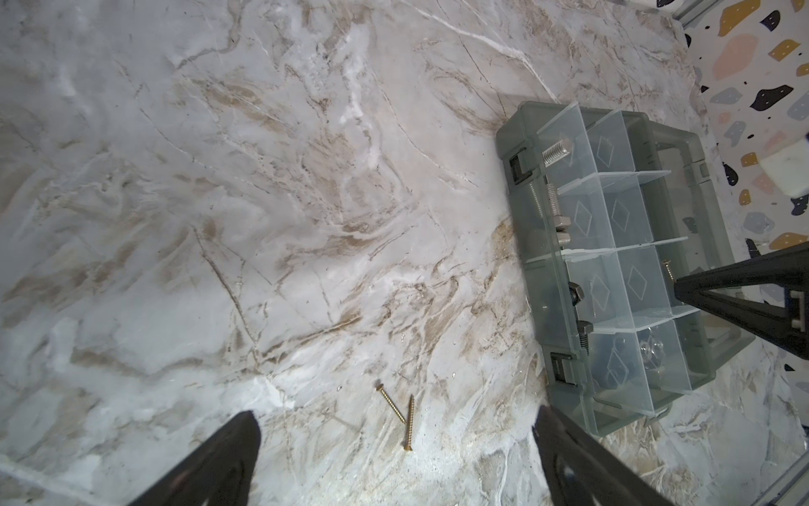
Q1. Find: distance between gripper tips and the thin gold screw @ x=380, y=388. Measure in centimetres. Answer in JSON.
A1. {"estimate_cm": 14.6}

